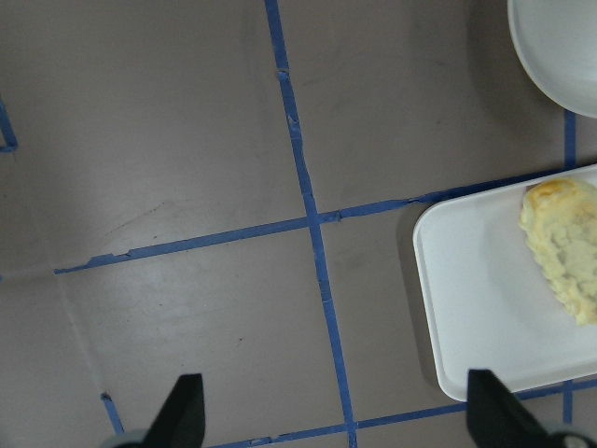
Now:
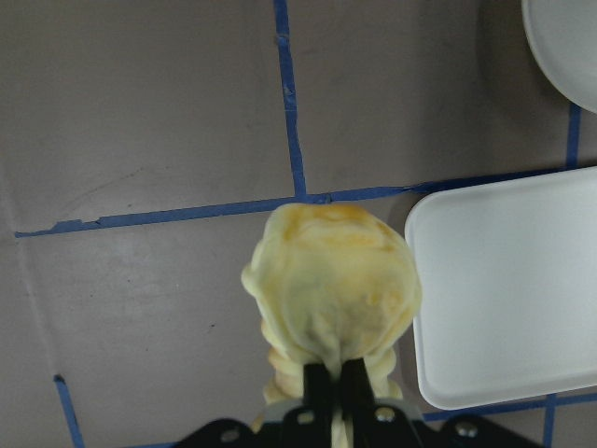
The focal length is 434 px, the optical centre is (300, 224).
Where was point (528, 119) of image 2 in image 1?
[524, 125]
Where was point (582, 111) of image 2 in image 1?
[576, 115]
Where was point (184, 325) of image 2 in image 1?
[214, 341]
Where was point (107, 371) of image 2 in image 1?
[148, 386]
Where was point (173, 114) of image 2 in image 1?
[187, 151]
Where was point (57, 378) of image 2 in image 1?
[104, 396]
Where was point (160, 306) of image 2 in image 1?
[191, 325]
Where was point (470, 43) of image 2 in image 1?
[462, 59]
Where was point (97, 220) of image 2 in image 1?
[127, 253]
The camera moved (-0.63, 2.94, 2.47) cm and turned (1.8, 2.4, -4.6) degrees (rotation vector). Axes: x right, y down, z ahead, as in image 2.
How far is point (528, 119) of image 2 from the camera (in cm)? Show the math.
Match in image 1: (524, 125)
Lens distortion: small
Without the rotation = (524, 125) rotated by (-1.8, -2.4, 4.6) degrees = (507, 158)
Shift in y = 158 - 119 = 39 px
Pixels from centre = 158 - 224 = -66 px
Depth = (focal length × move down - pixels from centre × move ahead) / shift = (434 × 2.94 - (-66) × 2.47) / 39 = (1275.96 - (-163.02)) / 39 = 1438.98 / 39 = 36.9 cm
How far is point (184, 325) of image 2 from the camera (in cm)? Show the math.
Match in image 1: (214, 341)
Lens distortion: small
Without the rotation = (214, 341) rotated by (-1.8, -2.4, 4.6) degrees = (184, 349)
Shift in y = 349 - 325 = 24 px
Pixels from centre = 349 - 224 = 125 px
Depth = (focal length × move down - pixels from centre × move ahead) / shift = (434 × 2.94 - 125 × 2.47) / 24 = (1275.96 - 308.75) / 24 = 967.21 / 24 = 40.3 cm
